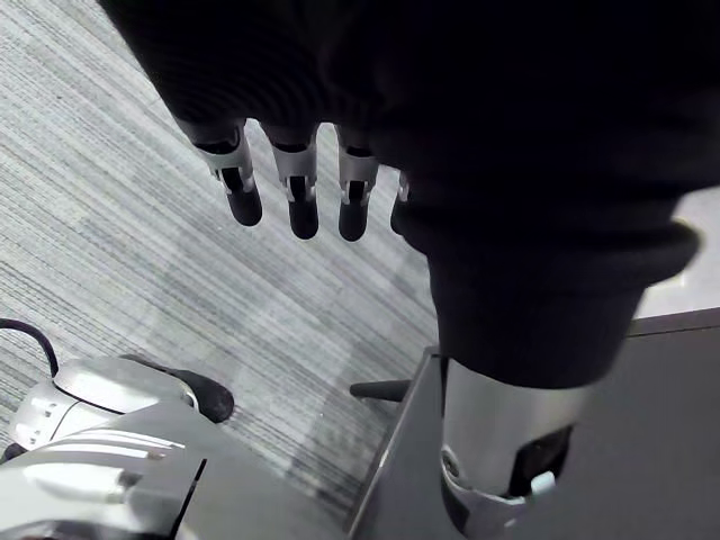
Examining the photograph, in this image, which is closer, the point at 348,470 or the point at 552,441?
the point at 552,441

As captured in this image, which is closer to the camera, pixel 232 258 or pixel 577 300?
pixel 577 300

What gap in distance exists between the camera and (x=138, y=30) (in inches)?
1.92

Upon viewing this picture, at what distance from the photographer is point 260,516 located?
169mm

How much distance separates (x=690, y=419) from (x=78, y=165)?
30.16 inches

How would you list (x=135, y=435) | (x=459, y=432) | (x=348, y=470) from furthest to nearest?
(x=348, y=470) > (x=135, y=435) > (x=459, y=432)

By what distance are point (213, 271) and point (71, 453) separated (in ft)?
1.528

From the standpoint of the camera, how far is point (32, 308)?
0.471 metres

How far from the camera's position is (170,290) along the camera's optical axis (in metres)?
0.557

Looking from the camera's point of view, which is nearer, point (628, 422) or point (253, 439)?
point (628, 422)

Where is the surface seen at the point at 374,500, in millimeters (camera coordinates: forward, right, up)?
(375, 6, -241)

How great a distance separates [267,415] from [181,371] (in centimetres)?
15.9

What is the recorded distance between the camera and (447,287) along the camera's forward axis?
5.3 cm

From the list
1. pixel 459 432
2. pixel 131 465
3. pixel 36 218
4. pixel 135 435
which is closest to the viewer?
pixel 459 432

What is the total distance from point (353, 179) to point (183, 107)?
78 millimetres

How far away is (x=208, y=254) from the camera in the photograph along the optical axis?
596mm

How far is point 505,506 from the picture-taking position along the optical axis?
0.244 ft

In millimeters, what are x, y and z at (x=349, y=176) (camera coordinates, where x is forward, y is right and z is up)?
(139, -8, 44)

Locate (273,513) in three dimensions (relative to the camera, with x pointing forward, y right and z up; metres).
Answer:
(0.188, -0.052, -0.128)

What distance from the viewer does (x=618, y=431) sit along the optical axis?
21.9cm

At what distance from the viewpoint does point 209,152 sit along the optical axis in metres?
0.112

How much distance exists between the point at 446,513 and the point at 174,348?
465 mm
